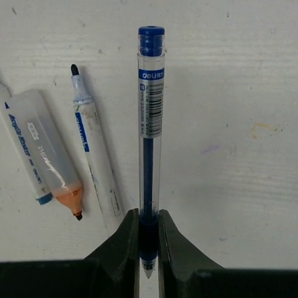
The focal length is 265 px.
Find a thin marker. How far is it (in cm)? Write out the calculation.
Location: (93, 168)
Edge pixels: (84, 150), (105, 145)
Apparent span = sqrt((105 - 84)^2 + (150 - 145)^2) = 22 px
True span: about 1.5 cm
Distance from the camera = focal length * true span / apparent span = 265 * 1.5 / 22 = 18.1 cm
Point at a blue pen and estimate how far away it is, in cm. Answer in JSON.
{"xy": [151, 120], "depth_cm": 9.9}
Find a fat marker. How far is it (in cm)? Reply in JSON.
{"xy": [48, 149], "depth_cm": 18.7}
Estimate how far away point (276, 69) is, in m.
0.163
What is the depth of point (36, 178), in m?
0.201
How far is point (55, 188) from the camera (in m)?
0.196
